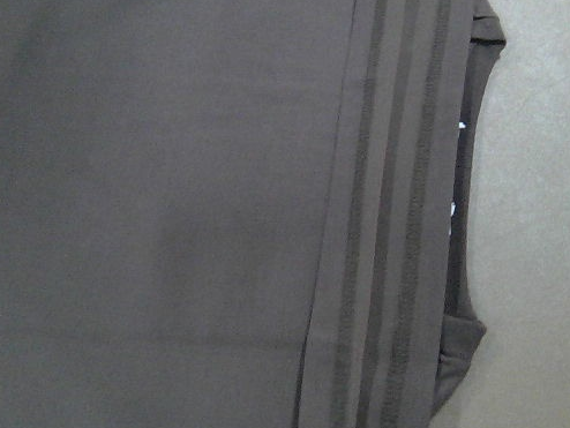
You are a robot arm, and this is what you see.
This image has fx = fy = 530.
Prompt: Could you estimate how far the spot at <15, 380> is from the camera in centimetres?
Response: It's 27.2 cm away.

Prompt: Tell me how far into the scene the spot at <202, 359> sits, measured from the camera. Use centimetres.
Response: Approximately 26.3 cm.

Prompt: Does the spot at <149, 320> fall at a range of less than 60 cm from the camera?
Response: Yes.

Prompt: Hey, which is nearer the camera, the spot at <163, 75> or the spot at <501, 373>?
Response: Should be the spot at <501, 373>.

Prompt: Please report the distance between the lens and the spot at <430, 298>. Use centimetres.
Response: 25.8 cm or so.

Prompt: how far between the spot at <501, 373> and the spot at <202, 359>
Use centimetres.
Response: About 14.2 cm.

